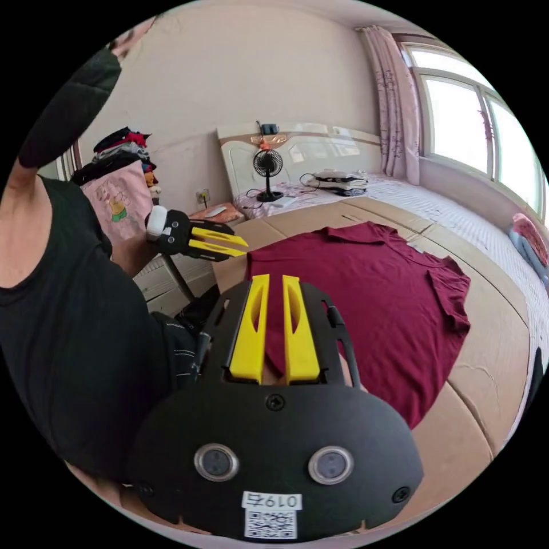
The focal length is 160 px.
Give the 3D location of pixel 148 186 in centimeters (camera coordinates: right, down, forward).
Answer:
(-92.3, -66.7, 83.6)

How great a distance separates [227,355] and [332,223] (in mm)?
718

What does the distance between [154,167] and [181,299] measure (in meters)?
1.108

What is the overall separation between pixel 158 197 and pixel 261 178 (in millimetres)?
909

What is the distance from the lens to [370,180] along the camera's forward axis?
4.903 ft

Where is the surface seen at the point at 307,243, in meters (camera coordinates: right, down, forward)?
(0.112, -0.113, 0.523)

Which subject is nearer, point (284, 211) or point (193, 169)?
point (284, 211)

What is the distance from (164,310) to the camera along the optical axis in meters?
1.178

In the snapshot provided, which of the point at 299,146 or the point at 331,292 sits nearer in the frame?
the point at 331,292

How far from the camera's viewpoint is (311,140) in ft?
4.148

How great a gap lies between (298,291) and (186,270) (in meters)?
1.200

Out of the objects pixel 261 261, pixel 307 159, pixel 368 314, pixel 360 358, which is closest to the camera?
pixel 360 358

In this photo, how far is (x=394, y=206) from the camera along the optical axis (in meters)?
0.829

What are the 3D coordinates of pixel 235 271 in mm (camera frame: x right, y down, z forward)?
(-118, -19, 476)

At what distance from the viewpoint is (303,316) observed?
8.4 cm

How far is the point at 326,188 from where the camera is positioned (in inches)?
46.65

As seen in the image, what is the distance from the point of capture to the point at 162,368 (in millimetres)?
225

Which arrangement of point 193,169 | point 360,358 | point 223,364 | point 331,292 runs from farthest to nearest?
point 193,169 → point 331,292 → point 360,358 → point 223,364

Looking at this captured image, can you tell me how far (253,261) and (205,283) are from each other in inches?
35.66

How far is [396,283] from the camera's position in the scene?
0.341 m

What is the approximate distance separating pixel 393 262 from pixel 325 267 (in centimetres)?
22.1

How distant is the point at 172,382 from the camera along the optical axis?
22.2cm

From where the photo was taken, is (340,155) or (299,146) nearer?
(299,146)
